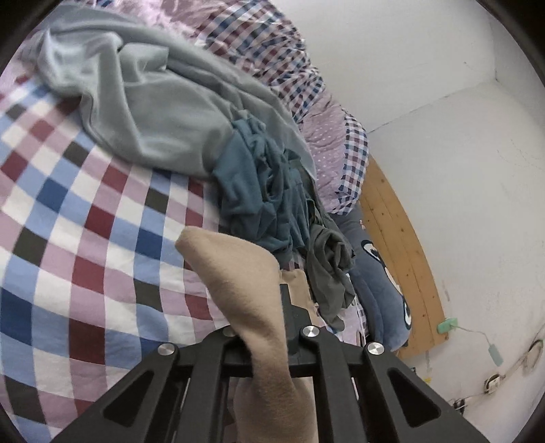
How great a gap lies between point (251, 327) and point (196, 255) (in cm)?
3.5

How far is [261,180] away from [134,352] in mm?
249

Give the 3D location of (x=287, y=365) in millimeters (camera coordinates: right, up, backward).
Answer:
(7, -47, -67)

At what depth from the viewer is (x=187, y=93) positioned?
0.21 meters

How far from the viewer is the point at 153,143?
184 millimetres

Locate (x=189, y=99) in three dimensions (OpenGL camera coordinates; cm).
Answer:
(-10.0, 17.6, -21.4)

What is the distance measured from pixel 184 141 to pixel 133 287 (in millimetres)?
166

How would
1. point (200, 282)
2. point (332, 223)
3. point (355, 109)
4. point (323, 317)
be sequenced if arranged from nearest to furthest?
point (200, 282)
point (323, 317)
point (332, 223)
point (355, 109)

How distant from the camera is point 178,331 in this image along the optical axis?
0.445 ft

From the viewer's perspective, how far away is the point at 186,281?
0.583 feet

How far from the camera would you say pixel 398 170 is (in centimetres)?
116.8

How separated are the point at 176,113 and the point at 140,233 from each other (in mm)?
152

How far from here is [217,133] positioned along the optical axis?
24.3cm

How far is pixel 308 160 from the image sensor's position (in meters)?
0.63

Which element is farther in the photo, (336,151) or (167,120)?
(336,151)

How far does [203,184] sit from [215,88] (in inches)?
9.82

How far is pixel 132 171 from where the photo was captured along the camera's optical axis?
17.0cm

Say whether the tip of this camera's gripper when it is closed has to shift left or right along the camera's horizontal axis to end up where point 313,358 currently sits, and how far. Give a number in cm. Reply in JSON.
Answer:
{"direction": "right", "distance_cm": 1.8}

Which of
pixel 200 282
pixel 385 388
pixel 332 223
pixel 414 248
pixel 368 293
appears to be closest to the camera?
pixel 385 388

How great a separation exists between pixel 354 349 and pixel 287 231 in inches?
9.07

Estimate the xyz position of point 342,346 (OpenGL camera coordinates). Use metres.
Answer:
(0.030, -0.045, -0.074)

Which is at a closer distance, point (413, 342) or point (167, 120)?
point (167, 120)

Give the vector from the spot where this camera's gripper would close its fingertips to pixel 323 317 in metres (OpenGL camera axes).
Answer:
(0.115, -0.133, -0.273)

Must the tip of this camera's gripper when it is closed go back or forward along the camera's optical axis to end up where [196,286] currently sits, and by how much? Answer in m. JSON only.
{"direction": "forward", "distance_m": 0.054}

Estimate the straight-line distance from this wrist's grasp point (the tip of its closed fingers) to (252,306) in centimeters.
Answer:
5.6

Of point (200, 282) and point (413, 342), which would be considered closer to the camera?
point (200, 282)

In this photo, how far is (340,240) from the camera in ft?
1.42
